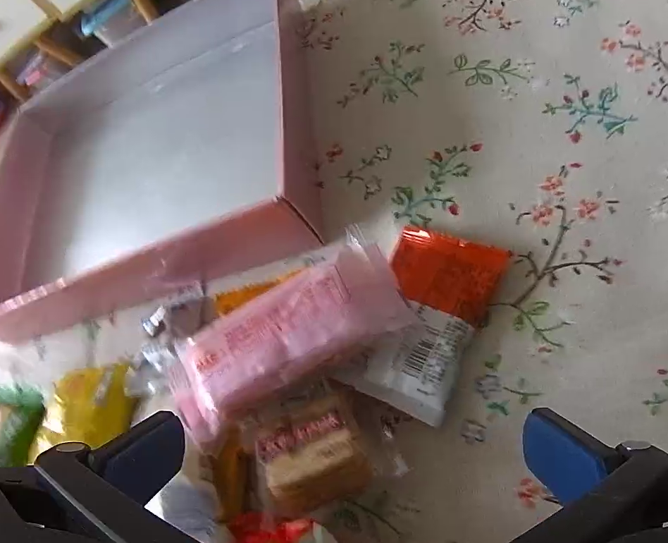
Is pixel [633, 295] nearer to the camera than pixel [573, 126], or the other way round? pixel [633, 295]
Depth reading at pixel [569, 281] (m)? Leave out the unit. 0.191
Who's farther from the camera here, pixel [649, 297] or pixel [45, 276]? pixel [45, 276]
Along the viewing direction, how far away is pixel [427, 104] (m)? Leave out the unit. 0.256
